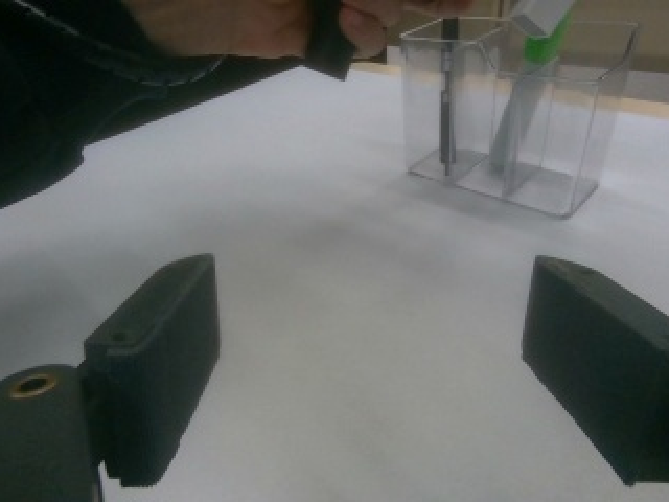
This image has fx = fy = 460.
Is the spot at (136,254) nearer to the point the photo was taken from than the spot at (615,86)? Write 1 for yes and 0 for no.

0

Is the spot at (189,170) nearer to the point the photo was taken from than the spot at (291,404)? Write 1 for yes and 0 for no.

0

Is the spot at (99,247) nearer to the point the photo was taken from than the spot at (157,157)? Write 1 for yes and 0 for no.

1

distance camera the spot at (350,172)
[m] Round it. Digits only.

0.37

Compute the norm of the vector from the spot at (189,170) to the spot at (615,86). [m] Round it. Digits only.

0.33

How long would a straight line from the spot at (157,157) to the spot at (136,254) be? [m] Round it. Digits only.

0.16

